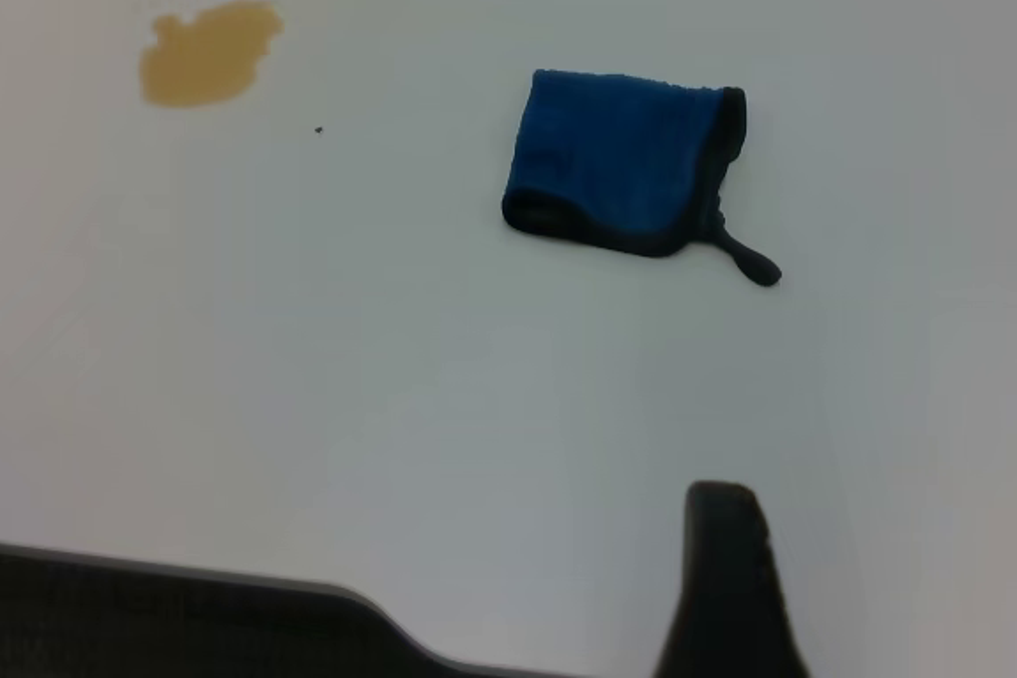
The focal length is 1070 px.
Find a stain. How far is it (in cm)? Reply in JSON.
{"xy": [209, 53], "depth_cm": 61.4}
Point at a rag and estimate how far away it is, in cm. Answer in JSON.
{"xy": [625, 165], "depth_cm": 55.7}
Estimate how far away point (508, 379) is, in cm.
50.8
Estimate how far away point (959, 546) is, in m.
0.467
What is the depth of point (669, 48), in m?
0.618
